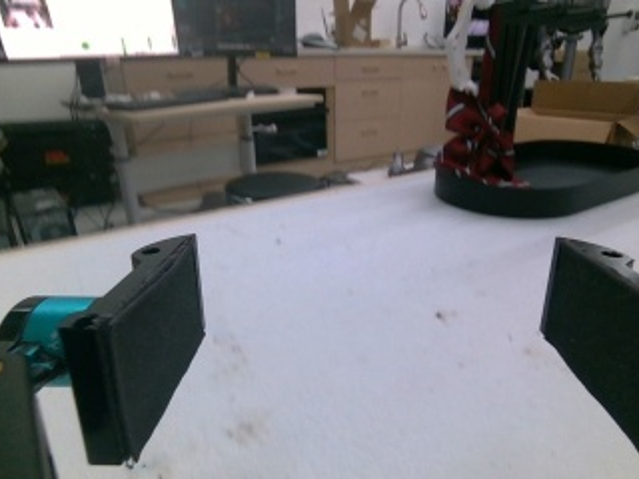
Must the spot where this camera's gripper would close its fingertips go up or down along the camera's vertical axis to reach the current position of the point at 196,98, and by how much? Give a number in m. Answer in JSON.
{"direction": "up", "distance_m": 0.491}

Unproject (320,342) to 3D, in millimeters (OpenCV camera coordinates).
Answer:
(1, 53, 225)

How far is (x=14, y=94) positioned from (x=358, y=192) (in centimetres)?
289.4

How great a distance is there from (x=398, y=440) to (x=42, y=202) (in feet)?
5.46

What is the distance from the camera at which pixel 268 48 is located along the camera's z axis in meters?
1.87

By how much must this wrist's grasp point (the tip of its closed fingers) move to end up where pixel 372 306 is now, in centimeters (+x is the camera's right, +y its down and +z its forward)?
(1.9, 3.4, 14.6)

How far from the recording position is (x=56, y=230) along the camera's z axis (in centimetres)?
146.0

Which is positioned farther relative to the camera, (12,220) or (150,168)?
(150,168)

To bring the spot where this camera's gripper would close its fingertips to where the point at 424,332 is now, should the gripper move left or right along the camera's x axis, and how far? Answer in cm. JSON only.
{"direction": "right", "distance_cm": 4.4}

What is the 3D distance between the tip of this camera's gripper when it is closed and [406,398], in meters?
0.10

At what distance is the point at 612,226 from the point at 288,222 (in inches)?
11.46

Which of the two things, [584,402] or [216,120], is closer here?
[584,402]

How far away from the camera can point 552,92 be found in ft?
7.29

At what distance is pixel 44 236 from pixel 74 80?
1.68m

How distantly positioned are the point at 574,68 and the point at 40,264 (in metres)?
4.97

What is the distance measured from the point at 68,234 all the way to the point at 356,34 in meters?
2.44

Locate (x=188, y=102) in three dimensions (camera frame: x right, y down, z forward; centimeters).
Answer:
(-43.6, -45.7, 144.7)

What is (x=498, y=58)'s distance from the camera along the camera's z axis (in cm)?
47.2

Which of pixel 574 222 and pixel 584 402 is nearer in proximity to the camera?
pixel 584 402

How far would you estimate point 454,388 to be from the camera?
0.19m

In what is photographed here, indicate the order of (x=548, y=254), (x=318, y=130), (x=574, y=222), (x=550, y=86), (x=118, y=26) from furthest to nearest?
(x=318, y=130) → (x=550, y=86) → (x=118, y=26) → (x=574, y=222) → (x=548, y=254)

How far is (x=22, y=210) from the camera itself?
4.701ft

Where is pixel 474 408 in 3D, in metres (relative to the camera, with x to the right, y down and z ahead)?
(0.066, 0.071, 0.181)

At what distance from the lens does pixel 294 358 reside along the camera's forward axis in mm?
214

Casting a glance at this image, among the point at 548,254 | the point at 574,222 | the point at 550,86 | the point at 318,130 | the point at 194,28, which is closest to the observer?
the point at 548,254

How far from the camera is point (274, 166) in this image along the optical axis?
9.395ft

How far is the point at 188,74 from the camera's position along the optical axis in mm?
2372
